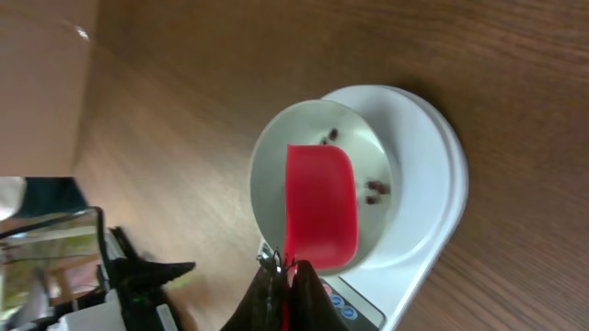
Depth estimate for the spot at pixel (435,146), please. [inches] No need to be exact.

approximately 8 inches

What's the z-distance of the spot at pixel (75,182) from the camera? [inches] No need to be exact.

approximately 36 inches

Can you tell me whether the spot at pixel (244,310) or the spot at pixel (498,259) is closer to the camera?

the spot at pixel (244,310)

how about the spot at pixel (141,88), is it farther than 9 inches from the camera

yes

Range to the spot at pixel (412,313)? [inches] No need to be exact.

approximately 10 inches

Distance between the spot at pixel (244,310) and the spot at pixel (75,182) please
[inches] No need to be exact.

approximately 43 inches

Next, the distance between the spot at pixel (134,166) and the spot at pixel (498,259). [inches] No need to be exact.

approximately 23 inches

